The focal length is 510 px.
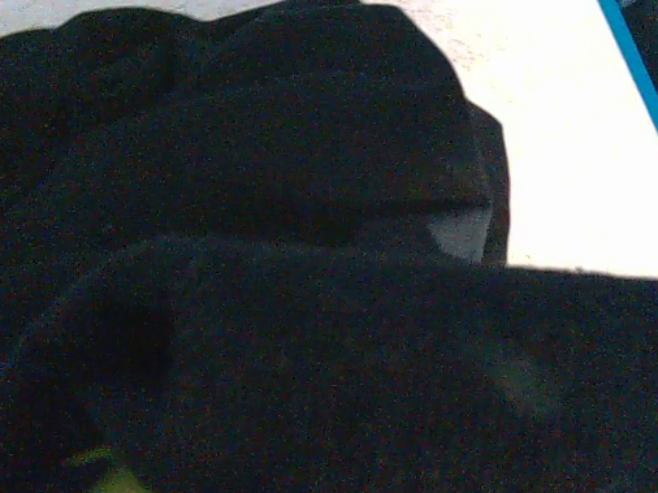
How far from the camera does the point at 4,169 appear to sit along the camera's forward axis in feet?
0.59

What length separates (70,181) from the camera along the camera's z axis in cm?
17.2

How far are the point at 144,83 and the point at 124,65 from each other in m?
0.01

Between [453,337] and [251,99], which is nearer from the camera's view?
[453,337]

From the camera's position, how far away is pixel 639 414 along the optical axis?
46mm

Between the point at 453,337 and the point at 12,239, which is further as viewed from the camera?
the point at 12,239

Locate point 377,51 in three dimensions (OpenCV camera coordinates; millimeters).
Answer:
(24, -96, 245)

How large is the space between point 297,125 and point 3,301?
0.11 m

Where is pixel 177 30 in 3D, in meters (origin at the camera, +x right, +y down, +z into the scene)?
(-0.067, -0.096, 0.223)

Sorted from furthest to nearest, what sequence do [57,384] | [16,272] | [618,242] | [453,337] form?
[618,242]
[16,272]
[57,384]
[453,337]

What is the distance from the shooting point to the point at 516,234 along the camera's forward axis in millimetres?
360

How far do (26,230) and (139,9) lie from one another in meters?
0.12

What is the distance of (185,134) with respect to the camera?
0.18m

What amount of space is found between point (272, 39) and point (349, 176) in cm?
7.9

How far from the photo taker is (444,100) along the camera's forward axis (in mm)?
230

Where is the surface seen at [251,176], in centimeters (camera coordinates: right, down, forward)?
(-2.8, -2.6, 18.4)

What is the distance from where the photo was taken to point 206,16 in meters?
0.27

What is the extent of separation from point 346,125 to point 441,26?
0.694 ft

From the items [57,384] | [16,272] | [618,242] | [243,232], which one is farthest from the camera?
[618,242]

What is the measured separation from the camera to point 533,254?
36.5 cm

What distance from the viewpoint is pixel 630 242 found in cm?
43.8

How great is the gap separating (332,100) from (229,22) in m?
0.08

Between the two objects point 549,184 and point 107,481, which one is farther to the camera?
point 549,184
